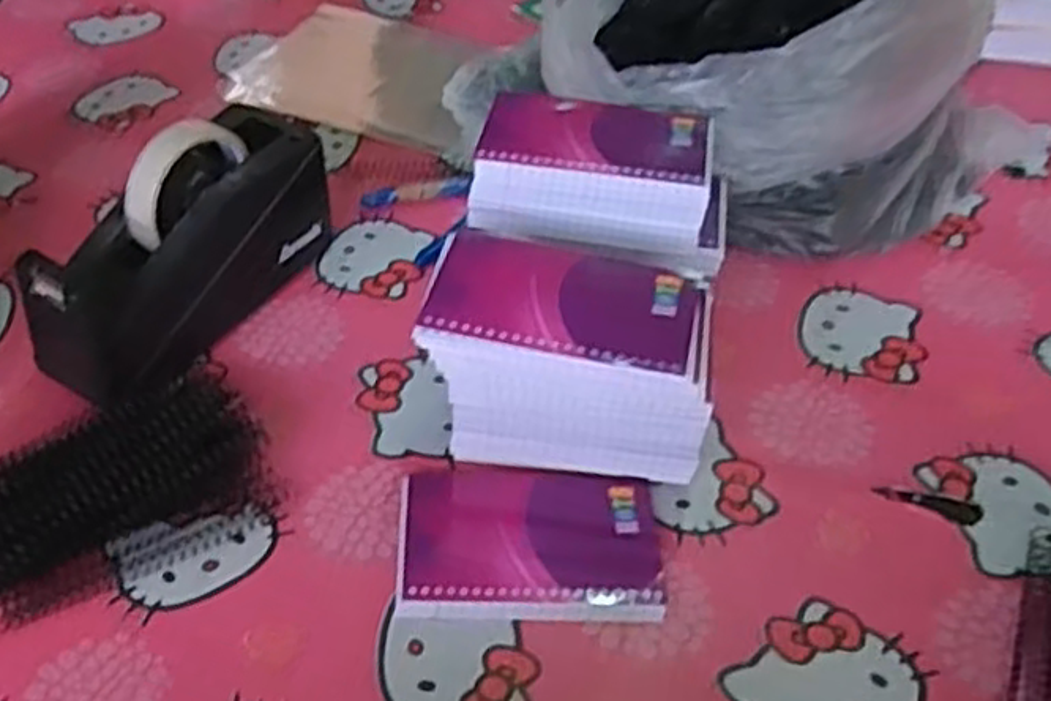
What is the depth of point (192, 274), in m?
0.57
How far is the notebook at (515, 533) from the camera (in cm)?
51.5
